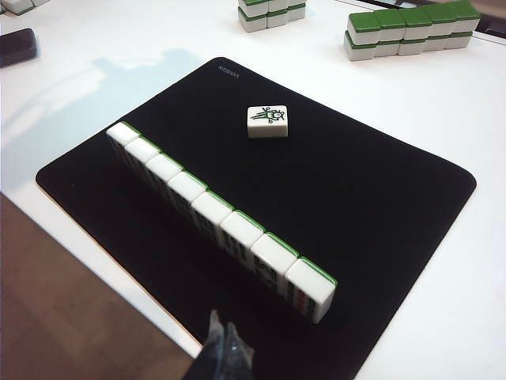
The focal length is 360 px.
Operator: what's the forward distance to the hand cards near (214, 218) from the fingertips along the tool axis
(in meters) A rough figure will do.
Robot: 0.17 m
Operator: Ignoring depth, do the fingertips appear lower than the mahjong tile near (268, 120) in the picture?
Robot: yes
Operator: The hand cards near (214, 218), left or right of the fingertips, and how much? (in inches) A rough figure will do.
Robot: 1 in left
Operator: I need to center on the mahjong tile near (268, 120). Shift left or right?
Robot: right
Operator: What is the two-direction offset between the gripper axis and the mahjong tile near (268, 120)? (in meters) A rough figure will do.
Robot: 0.01 m right; 0.06 m down
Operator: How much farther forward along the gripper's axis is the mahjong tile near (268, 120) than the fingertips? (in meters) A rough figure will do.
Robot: 0.31 m
